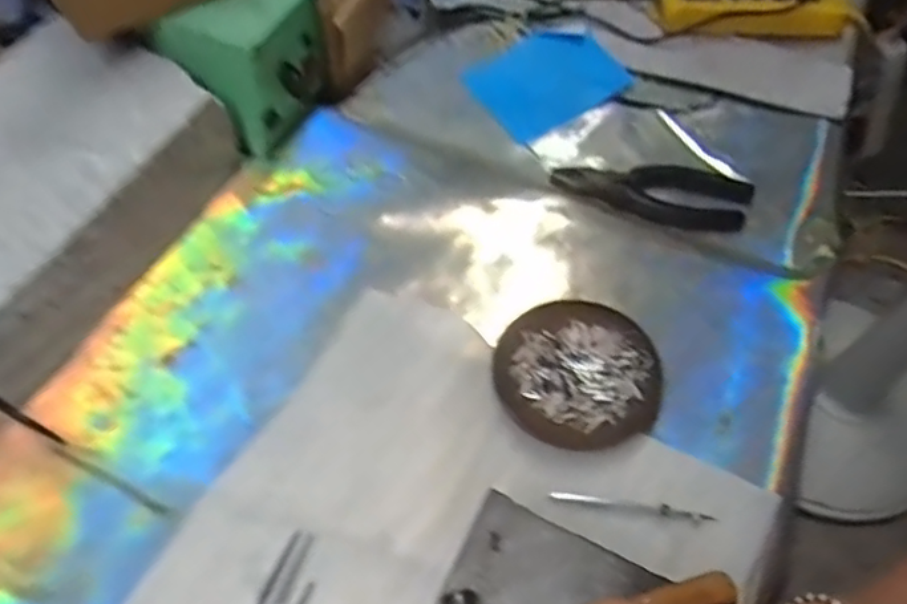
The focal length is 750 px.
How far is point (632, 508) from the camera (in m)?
0.485
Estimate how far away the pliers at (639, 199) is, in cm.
61.2
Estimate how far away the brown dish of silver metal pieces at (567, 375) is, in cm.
51.9
